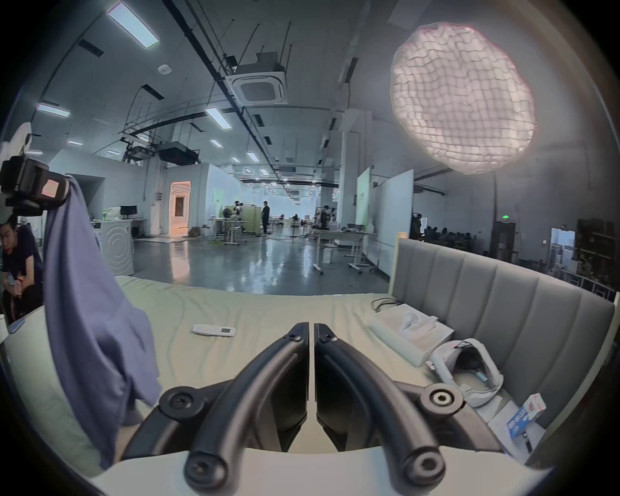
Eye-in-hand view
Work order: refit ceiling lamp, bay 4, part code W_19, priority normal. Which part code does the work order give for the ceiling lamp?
The work order gives the part code W_19.

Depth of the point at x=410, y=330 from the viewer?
0.53 m

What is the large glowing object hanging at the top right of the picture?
A light with a grid pattern

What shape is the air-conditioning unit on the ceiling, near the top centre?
Square

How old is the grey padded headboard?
The photo doesn't show how old the headboard is, so I can't tell.

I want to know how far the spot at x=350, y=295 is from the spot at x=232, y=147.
7.80 m

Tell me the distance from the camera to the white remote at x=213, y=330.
0.58 m

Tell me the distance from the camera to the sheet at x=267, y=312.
0.80 m

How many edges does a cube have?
Twelve edges

